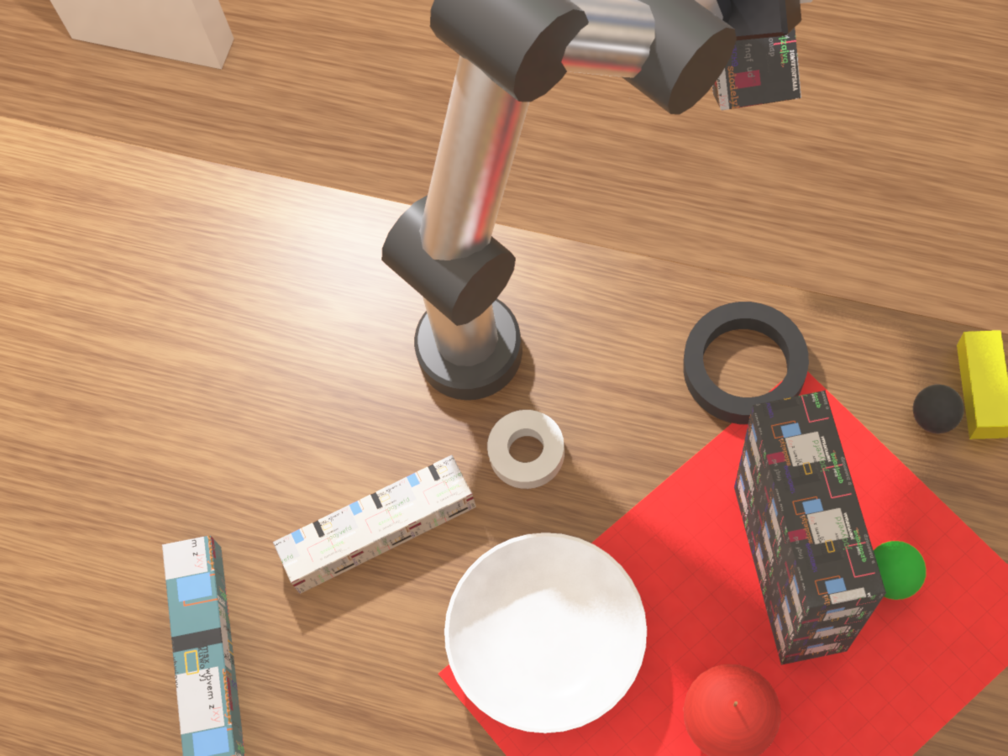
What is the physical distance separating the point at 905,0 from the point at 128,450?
1469 mm

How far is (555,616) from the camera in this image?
4.133ft

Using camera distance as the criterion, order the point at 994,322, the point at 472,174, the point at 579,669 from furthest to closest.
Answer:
the point at 994,322, the point at 579,669, the point at 472,174

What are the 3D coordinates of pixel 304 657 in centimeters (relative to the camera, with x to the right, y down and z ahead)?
(-17.0, 23.7, 126.7)

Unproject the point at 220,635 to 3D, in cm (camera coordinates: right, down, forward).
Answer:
(-23.6, 21.4, 124.1)

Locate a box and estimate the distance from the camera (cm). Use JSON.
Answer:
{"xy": [375, 524], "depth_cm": 126.8}

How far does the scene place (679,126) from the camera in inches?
87.18

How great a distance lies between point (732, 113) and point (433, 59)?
463 millimetres

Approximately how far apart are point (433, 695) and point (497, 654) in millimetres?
64

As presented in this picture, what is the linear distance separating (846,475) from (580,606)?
0.927 ft

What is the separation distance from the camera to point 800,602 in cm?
108.3

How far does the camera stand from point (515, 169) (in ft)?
7.240

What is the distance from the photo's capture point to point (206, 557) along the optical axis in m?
1.267

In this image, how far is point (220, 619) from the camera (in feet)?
4.096

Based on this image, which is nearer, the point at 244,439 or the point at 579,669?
the point at 579,669

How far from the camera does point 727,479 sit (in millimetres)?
1299

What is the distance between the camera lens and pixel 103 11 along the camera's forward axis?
224.4 cm

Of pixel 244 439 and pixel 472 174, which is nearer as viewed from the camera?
pixel 472 174
